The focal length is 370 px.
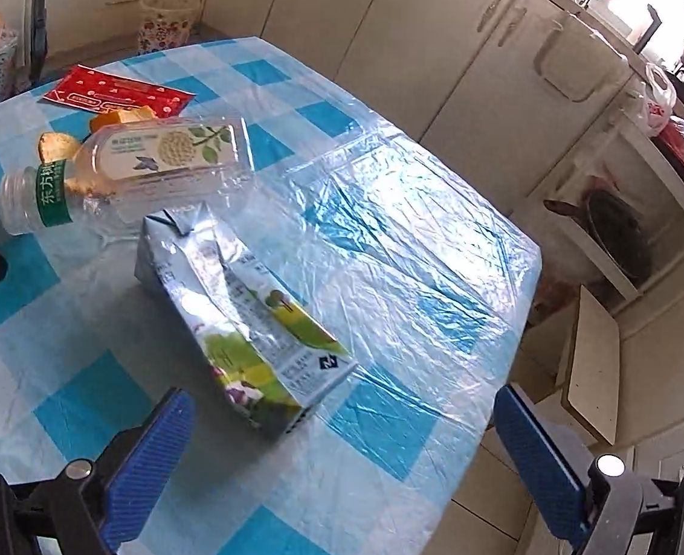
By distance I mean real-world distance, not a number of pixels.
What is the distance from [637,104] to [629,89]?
3.48 inches

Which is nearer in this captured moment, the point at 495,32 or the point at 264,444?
the point at 264,444

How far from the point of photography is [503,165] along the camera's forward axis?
0.990 meters

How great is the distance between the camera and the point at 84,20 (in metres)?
0.786

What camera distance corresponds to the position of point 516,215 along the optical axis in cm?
97.9

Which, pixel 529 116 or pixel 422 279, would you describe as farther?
pixel 529 116

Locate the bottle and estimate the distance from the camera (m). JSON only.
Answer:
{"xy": [133, 167], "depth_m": 0.167}

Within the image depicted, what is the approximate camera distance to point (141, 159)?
0.558ft

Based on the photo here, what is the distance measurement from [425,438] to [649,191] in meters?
1.020

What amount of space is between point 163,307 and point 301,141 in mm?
213

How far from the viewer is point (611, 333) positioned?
0.701 metres

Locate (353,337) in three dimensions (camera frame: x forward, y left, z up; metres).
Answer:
(0.229, -0.007, -0.037)

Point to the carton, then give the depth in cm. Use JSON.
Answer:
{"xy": [248, 324], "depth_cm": 17.0}

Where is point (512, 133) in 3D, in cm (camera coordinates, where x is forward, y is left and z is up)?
(91.9, -48.0, 41.2)

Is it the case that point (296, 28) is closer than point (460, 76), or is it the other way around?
point (460, 76)

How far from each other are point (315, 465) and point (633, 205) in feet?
3.515

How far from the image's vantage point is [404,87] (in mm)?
1021

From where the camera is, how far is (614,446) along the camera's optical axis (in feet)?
1.672

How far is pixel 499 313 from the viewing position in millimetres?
297

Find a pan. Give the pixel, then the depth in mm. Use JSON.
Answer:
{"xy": [617, 227], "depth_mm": 759}

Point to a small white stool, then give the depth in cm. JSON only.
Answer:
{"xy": [593, 360], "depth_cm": 60.8}
